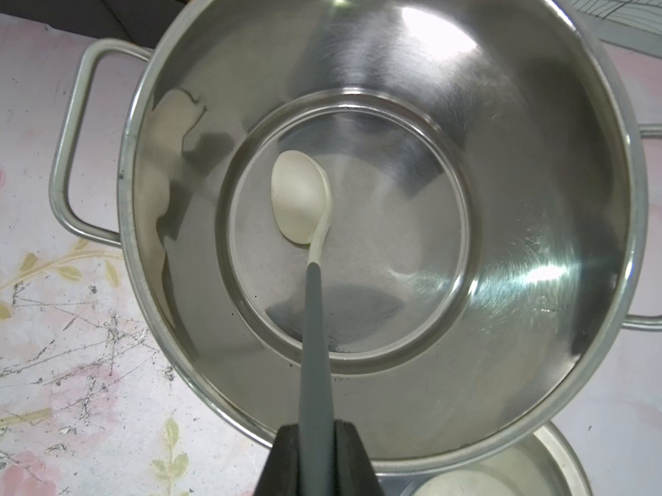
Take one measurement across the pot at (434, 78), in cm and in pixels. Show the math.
True span ≈ 26.2 cm
Edge pixels: (168, 357), (585, 31)
Apparent span = √((585 − 168)² + (357 − 31)²) = 529 px
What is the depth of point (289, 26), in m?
0.220
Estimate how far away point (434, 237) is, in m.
0.330
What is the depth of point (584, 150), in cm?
19.1
